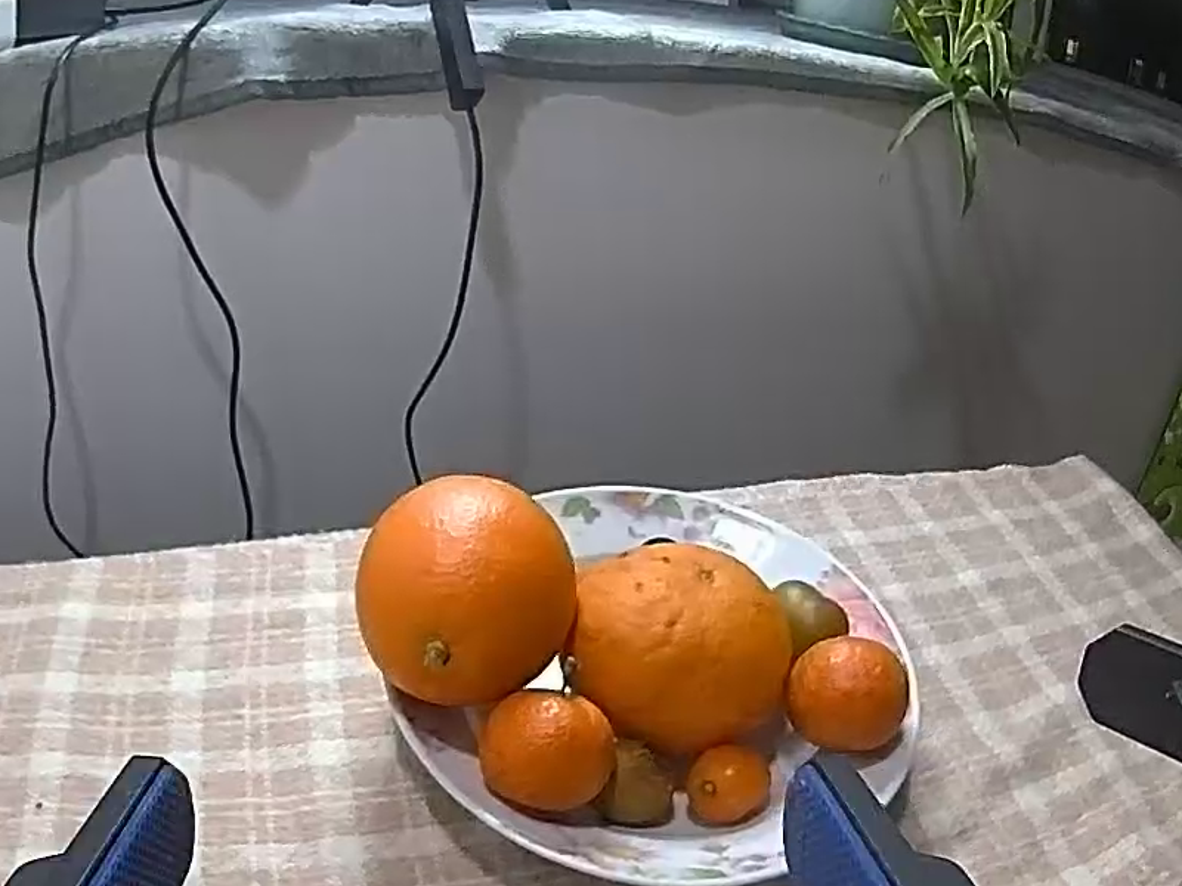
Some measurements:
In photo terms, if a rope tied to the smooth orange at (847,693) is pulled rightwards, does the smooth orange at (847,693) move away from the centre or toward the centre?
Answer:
away from the centre
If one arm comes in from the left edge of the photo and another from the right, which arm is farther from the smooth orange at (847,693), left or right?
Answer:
left
